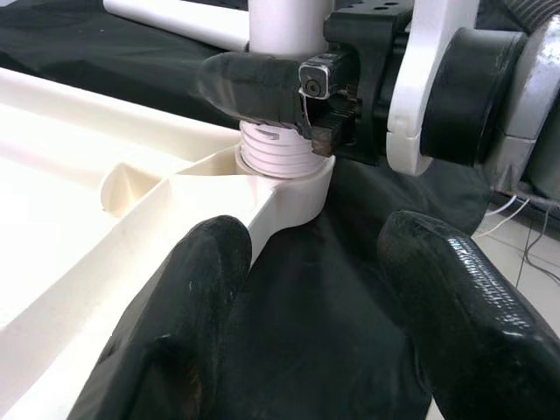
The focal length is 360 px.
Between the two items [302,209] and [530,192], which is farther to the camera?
[302,209]

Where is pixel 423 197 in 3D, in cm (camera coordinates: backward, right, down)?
(-25.9, 10.4, -1.0)

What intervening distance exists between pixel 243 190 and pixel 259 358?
0.088m

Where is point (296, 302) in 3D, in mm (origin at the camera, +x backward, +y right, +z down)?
(-196, 9, 51)

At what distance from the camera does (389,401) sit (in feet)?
0.532

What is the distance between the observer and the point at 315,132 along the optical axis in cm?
13.4

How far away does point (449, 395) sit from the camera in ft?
0.208

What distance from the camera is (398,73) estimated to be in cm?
11.6

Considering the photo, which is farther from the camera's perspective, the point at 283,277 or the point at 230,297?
the point at 283,277

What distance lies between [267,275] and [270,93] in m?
0.108

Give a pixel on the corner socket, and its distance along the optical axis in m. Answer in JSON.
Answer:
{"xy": [297, 188], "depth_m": 0.207}

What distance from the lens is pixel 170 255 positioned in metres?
0.078

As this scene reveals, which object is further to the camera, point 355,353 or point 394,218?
point 355,353

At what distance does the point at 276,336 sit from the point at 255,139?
0.338 ft

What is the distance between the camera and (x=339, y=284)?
0.206m

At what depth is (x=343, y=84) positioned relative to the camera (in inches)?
4.89

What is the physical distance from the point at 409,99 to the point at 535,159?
0.041m

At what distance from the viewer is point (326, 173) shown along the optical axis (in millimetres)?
215
